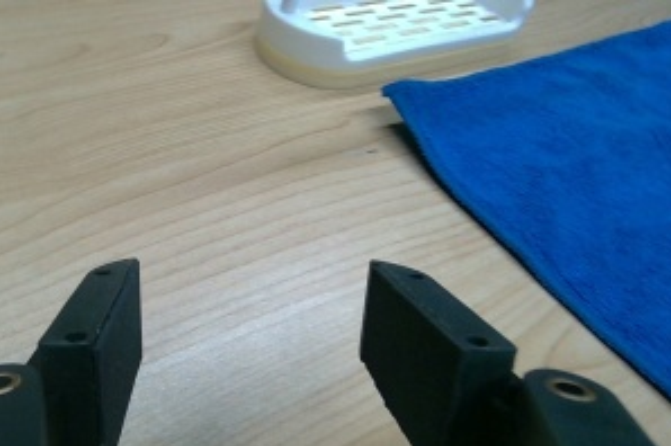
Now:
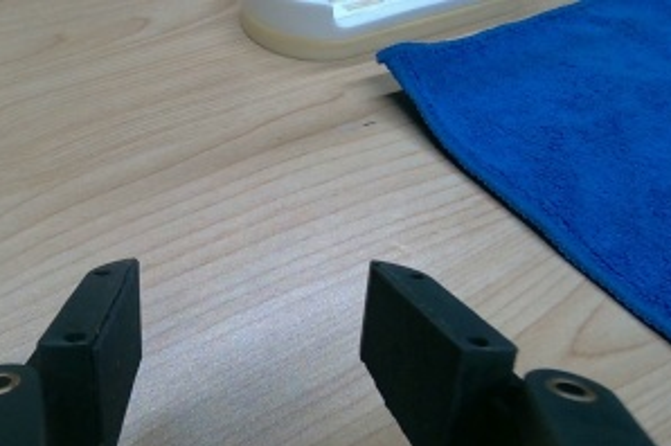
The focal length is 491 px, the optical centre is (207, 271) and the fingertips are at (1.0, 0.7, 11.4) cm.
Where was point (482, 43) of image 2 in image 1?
[474, 85]
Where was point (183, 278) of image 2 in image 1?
[205, 283]
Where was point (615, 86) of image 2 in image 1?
[588, 133]
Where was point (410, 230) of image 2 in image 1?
[408, 252]
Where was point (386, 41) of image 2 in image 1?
[389, 76]
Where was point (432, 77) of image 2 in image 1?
[430, 112]
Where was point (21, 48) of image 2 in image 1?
[48, 54]
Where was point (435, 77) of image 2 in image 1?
[433, 113]
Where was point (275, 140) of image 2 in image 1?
[287, 161]
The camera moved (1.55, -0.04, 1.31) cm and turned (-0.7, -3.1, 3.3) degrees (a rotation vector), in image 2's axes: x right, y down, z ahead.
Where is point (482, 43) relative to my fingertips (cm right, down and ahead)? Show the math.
In image 1: (474, 85)
Lens distortion: small
With the camera's turn undone = (474, 85) rotated by (0.7, 3.1, -3.3) degrees = (499, 56)
Parallax in x = 499 - 482 = 17 px
Pixels from centre = 499 - 207 = 292 px
Depth = (focal length * move right - pixels from centre * move ahead) / parallax = (491 * 1.55 - 292 * 1.31) / 17 = (761.05 - 382.52) / 17 = 378.53 / 17 = 22.3 cm
Right of the camera ≈ 12.7 cm
Down from the camera ≈ -10.4 cm
From the fingertips = (right, down, depth) - fingertips = (12.7, -10.4, 22.3) - (1.0, 0.7, 11.4) = (11.7, -11.1, 10.9) cm
Between the fingers? no
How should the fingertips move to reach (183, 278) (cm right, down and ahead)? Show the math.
In image 1: (205, 283)
Lens distortion: small
With the camera's turn undone = (205, 283) rotated by (0.7, 3.1, -3.3) degrees = (232, 276)
Parallax in x = 232 - 183 = 49 px
Pixels from centre = 232 - 207 = 25 px
Depth = (focal length * move right - pixels from centre * move ahead) / parallax = (491 * 1.55 - 25 * 1.31) / 49 = (761.05 - 32.75) / 49 = 728.3 / 49 = 14.9 cm
Right of the camera = (x - centre x) * depth / focal length = (183 - 207) * 14.9 / 491 = -0.7 cm
Down from the camera = (y - centre y) * depth / focal length = (278 - 271) * 14.9 / 491 = 0.2 cm
From the fingertips = (right, down, depth) - fingertips = (-0.7, 0.2, 14.9) - (1.0, 0.7, 11.4) = (-1.7, -0.5, 3.5) cm
Between the fingers? no
